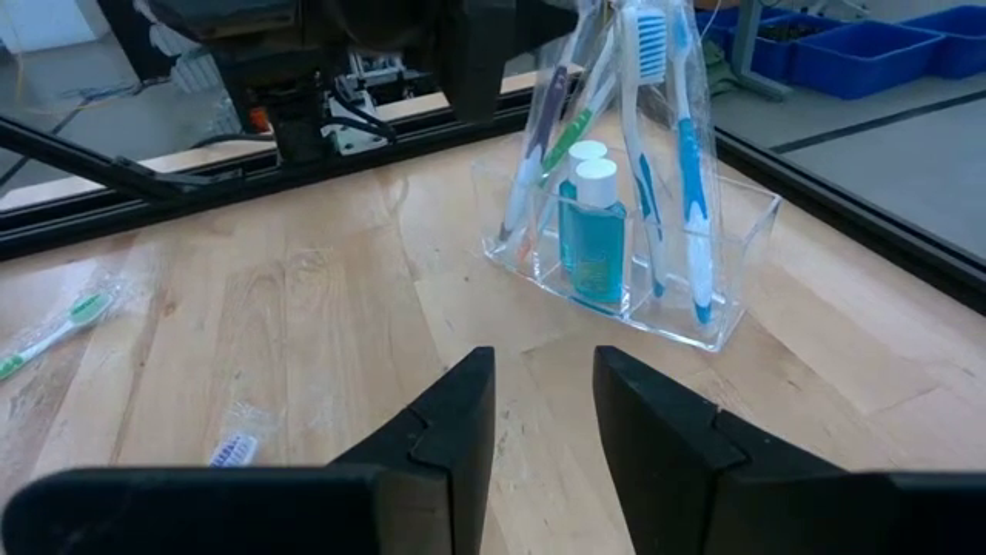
Measured against the claw, the toothbrush at pixel <90, 307> lies left.
To center the white cap at pixel <596, 193> on the tool axis, the gripper moves 45 mm right and 3 mm up.
The holder at pixel <663, 316> lies ahead of the gripper tips, along the gripper axis, by 184 mm.
The white cap at pixel <596, 193> lies ahead of the gripper tips, along the gripper axis, by 178 mm.
